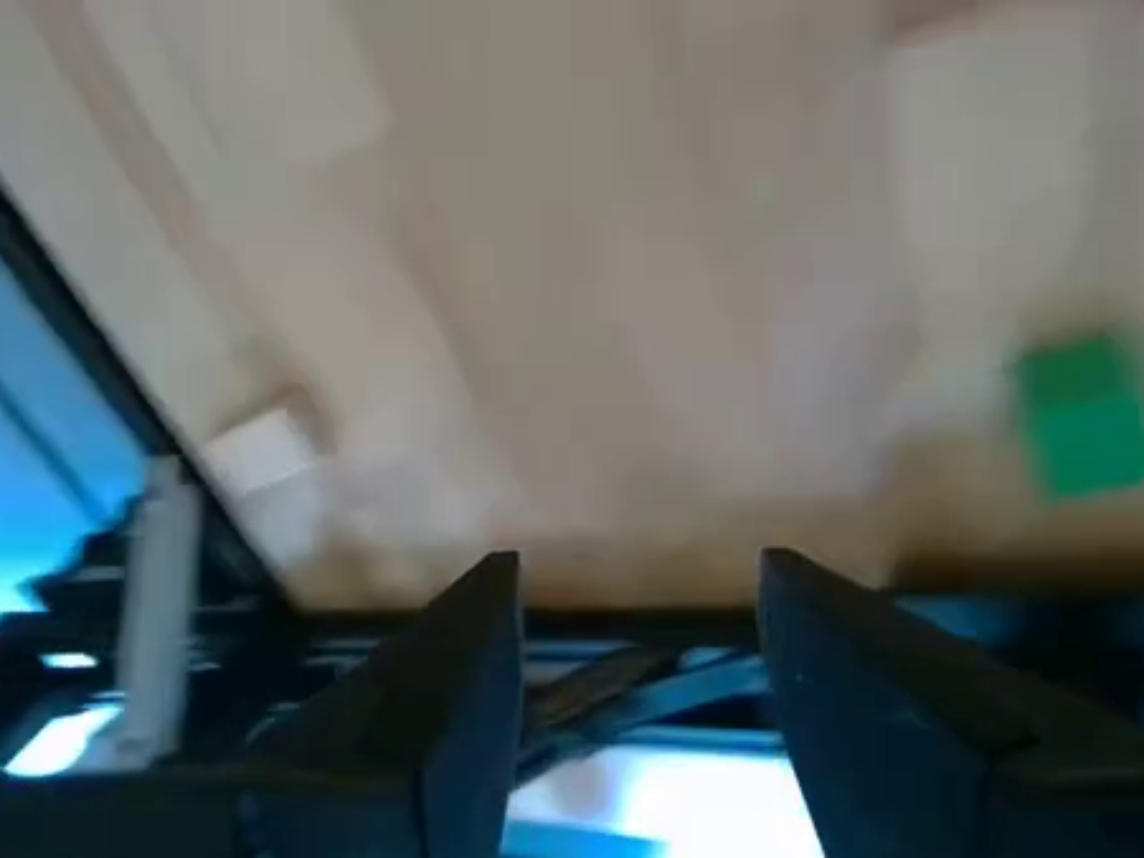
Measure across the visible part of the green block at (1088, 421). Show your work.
Physical size: about 4.3 cm
Endpoints: (1067, 339), (1106, 491)
Apparent size = sqrt((1106 - 1067)^2 + (491 - 339)^2) = 157 px
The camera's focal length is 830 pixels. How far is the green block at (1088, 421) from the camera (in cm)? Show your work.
Distance = focal length * physical size / apparent size = 830 * 4.3 / 157 = 22.7 cm
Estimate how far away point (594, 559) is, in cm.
35.3
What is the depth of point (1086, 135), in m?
0.197
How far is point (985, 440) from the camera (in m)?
0.255
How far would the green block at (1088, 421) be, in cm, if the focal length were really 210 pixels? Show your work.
Distance = focal length * physical size / apparent size = 210 * 4.3 / 157 = 5.8 cm
